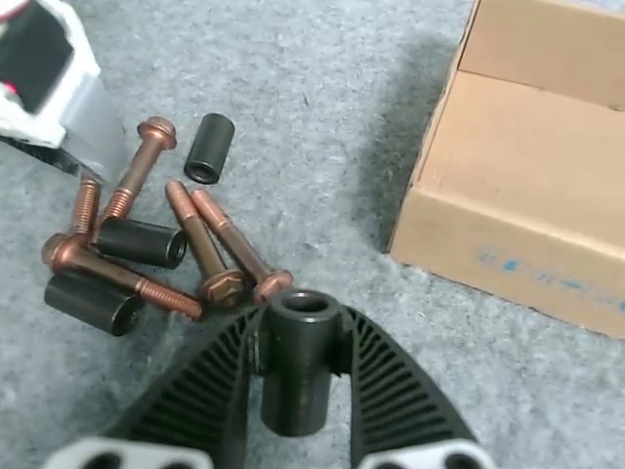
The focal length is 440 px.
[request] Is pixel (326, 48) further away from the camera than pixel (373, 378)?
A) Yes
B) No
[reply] A
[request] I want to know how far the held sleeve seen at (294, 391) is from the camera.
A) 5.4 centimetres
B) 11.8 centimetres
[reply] B
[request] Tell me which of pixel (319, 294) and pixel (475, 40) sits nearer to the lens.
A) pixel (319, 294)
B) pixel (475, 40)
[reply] A
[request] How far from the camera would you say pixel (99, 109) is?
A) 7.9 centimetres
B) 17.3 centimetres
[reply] B
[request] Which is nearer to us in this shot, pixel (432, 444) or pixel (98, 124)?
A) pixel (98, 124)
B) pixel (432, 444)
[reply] B
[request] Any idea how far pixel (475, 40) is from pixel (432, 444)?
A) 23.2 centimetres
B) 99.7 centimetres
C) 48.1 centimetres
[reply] A
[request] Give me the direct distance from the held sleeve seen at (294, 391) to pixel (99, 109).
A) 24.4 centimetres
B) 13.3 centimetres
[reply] B
